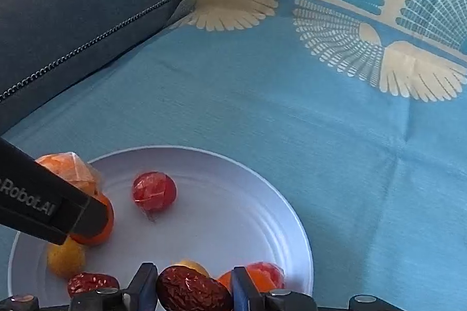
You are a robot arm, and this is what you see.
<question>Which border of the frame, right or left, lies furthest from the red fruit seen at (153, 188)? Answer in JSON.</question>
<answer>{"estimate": "right"}</answer>
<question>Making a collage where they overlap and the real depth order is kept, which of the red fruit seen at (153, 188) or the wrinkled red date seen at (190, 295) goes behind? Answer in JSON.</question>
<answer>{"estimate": "the red fruit"}</answer>
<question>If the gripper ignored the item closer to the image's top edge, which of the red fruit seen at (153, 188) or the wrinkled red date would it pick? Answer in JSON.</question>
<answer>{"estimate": "the wrinkled red date"}</answer>
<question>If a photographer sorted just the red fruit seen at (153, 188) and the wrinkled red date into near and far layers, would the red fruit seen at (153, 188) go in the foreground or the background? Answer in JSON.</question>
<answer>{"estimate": "the background"}</answer>
